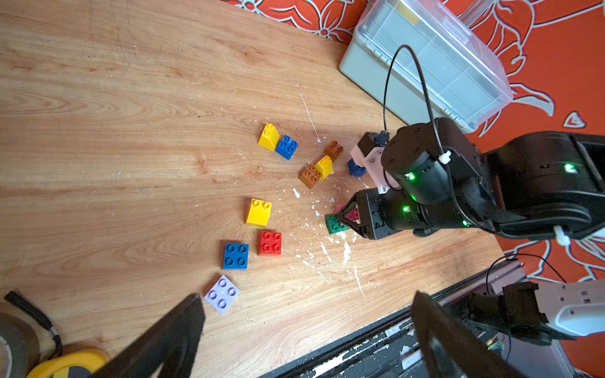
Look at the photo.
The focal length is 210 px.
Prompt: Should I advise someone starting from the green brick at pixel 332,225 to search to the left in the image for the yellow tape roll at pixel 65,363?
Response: Yes.

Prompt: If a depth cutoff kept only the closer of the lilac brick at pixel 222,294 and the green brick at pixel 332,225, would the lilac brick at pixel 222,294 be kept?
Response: Yes.

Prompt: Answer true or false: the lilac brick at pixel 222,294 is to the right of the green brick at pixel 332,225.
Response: False.

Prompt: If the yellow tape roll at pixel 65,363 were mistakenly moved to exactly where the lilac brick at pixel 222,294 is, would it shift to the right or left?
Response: Right.

